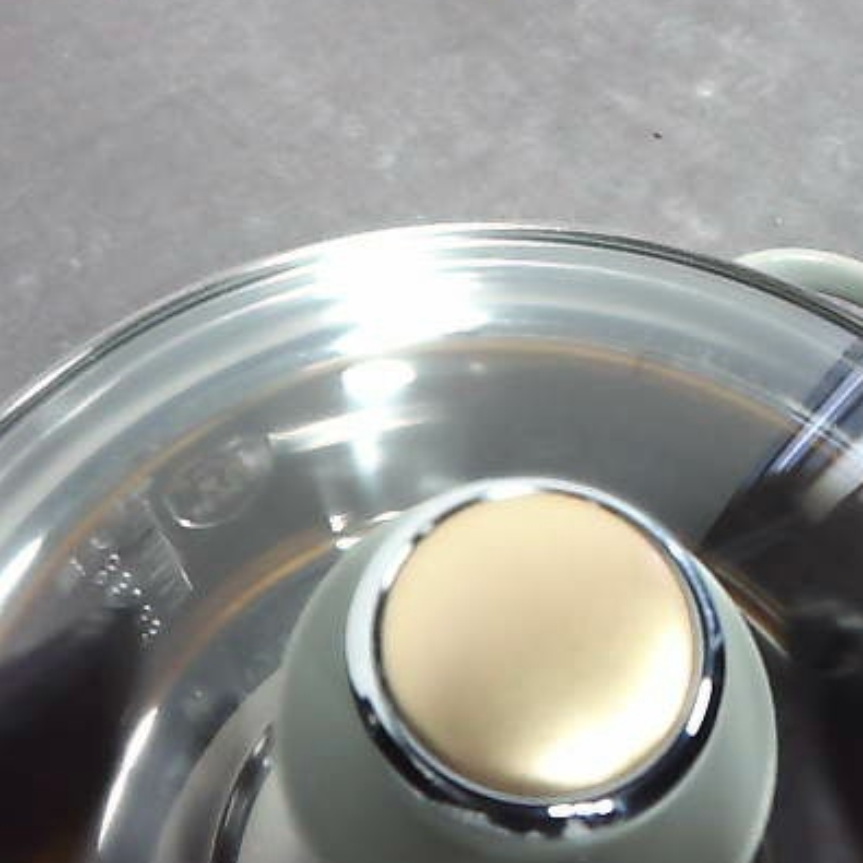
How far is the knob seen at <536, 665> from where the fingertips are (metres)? 0.018 metres away.
